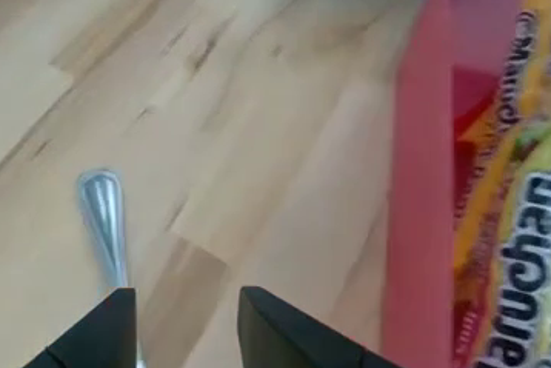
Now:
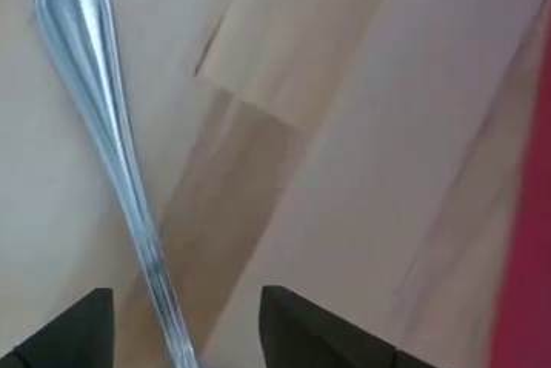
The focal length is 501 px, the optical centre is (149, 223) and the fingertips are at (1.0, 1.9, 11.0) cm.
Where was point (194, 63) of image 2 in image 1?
[166, 224]
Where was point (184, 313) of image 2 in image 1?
out of view
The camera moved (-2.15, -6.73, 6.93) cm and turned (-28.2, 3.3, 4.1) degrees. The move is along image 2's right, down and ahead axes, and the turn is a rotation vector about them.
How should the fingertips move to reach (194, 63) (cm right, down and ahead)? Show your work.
Same point in image 1: (166, 224)
Lens distortion: small
Corrected for the turn = (166, 224) rotated by (28.2, -3.3, -4.1) degrees = (127, -44)
Parallax in y = -44 − 63 = -107 px
Pixels from centre = -44 − 223 = -267 px
Depth = (focal length × move down − pixels from centre × move ahead) ÷ parallax = (501 × (-6.73) − (-267) × 6.93) ÷ (-107) = (-3371.73 − (-1850.31)) ÷ (-107) = -1521.42 ÷ (-107) = 14.2 cm
Right of the camera = (x − centre x) × depth ÷ focal length = (194 − 149) × 14.2 ÷ 501 = 1.3 cm
Down from the camera = (y − centre y) × depth ÷ focal length = (63 − 223) × 14.2 ÷ 501 = -4.5 cm
From the fingertips = (right, down, depth) − fingertips = (1.3, -4.5, 14.2) − (1.0, 1.9, 11.0) = (0.3, -6.4, 3.2) cm
Would closing now pinch that exact spot? no
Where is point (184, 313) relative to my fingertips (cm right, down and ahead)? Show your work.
Same point in image 1: out of view, so can't triangulate
Estimated depth ≈ 14.2 cm
Right of the camera = (x − centre x) × depth ÷ focal length = (184 − 149) × 14.2 ÷ 501 = 1.0 cm
Down from the camera = (y − centre y) × depth ÷ focal length = (313 − 223) × 14.2 ÷ 501 = 2.6 cm
From the fingertips = (right, down, depth) − fingertips = (1.0, 2.6, 14.2) − (1.0, 1.9, 11.0) = (0.0, 0.7, 3.2) cm
Would closing now pinch that exact spot? no
